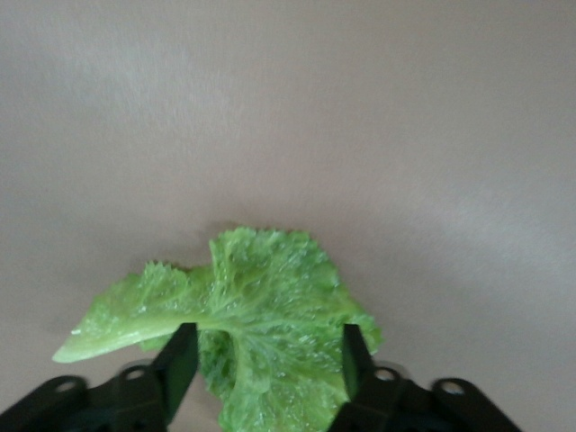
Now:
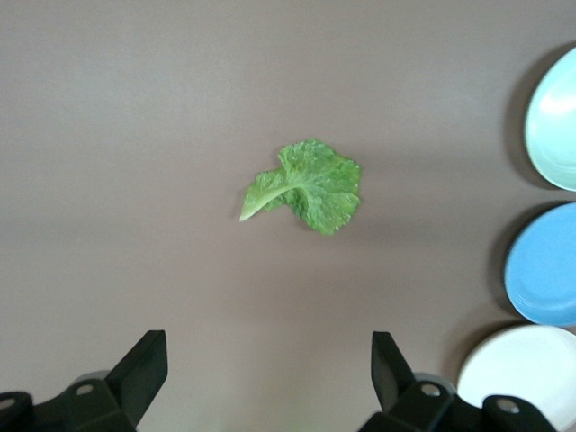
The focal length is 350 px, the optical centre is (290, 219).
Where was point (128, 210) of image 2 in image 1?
out of view
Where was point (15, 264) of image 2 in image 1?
out of view
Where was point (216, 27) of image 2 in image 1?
out of view
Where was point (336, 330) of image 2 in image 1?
out of view
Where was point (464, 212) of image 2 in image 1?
out of view
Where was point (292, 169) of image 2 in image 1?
[230, 286]
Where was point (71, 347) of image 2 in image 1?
out of view
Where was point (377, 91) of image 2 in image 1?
[477, 191]
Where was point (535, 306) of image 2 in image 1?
out of view
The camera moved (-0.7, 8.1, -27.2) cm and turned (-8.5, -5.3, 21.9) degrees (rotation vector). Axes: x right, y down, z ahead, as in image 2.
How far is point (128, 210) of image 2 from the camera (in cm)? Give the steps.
Match in image 1: out of view, so can't triangulate
Depth ≈ 48.6 cm
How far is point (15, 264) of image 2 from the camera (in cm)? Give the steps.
Match in image 1: out of view, so can't triangulate
Depth ≈ 50.0 cm
